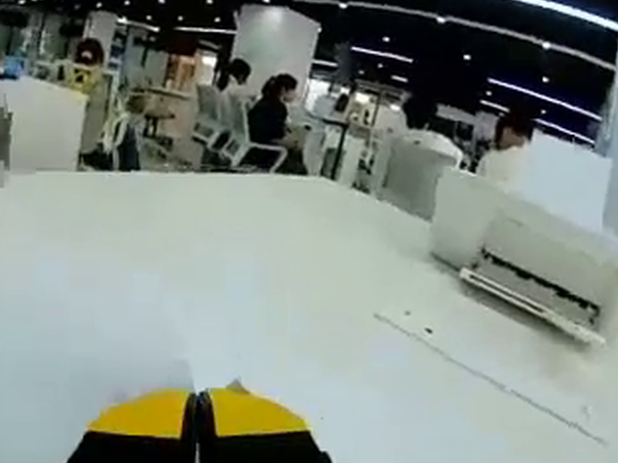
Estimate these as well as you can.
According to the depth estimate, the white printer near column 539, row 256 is 59.0 centimeters from the camera.
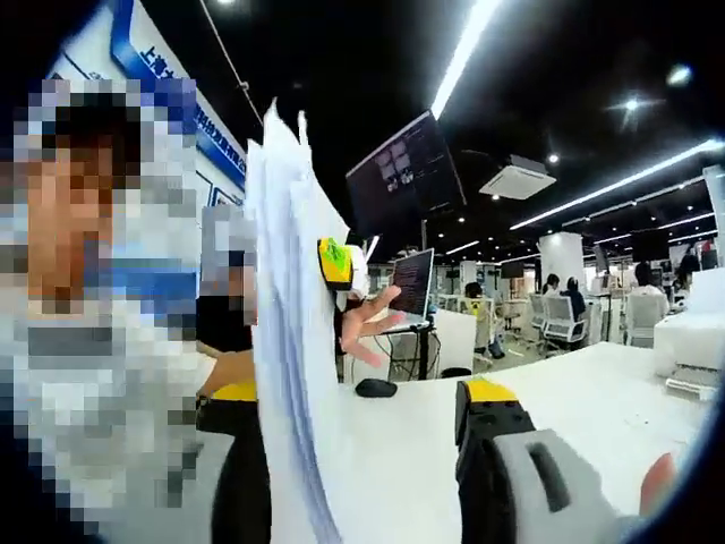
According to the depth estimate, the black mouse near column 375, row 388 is 52.1 centimeters from the camera.
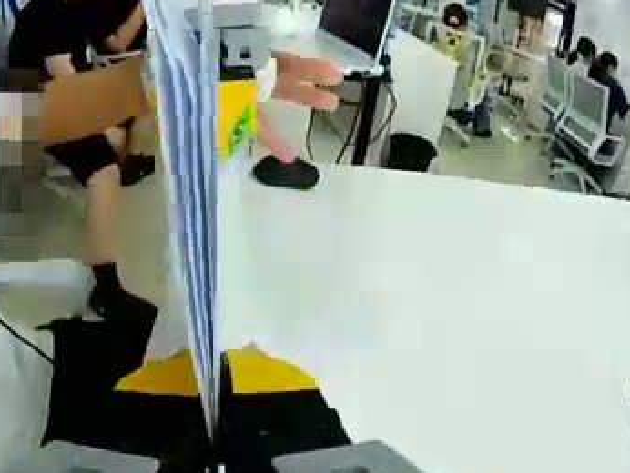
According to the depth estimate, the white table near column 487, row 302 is 44.9 centimeters from the camera.
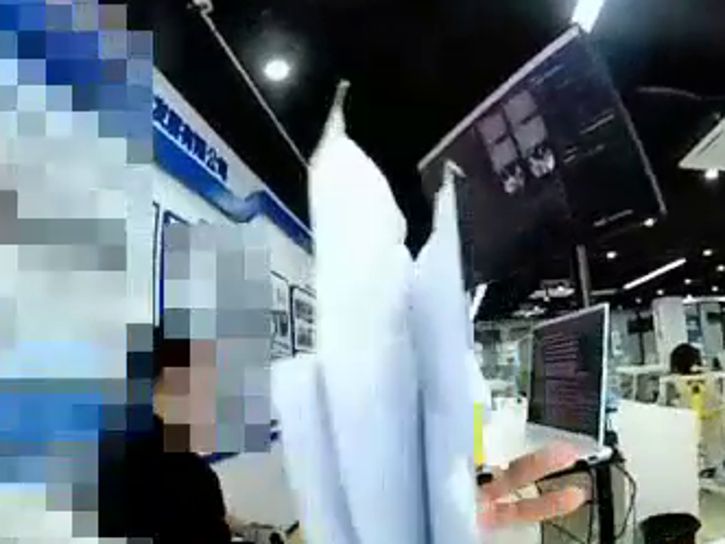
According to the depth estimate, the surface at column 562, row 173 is 73.9 centimeters from the camera.
